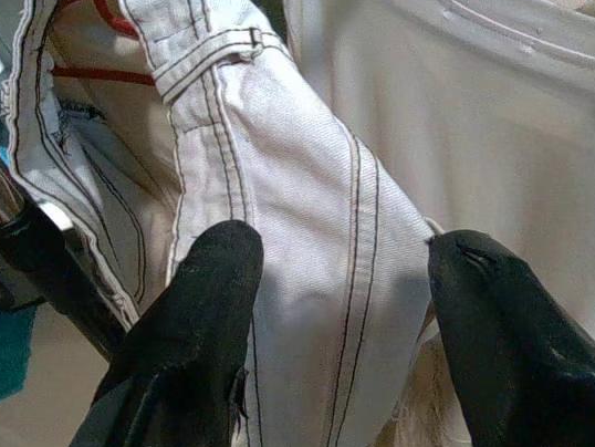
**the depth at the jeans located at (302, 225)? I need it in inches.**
Roughly 5.3in

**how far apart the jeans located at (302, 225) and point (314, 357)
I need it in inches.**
Roughly 1.6in

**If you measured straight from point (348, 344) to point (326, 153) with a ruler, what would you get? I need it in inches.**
Roughly 2.3in

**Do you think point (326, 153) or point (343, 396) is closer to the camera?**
Point (326, 153)

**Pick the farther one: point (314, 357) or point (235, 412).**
Point (314, 357)

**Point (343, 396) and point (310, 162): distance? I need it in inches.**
Roughly 3.0in

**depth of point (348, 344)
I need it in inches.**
Roughly 5.4in

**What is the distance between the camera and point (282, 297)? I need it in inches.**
Roughly 5.3in

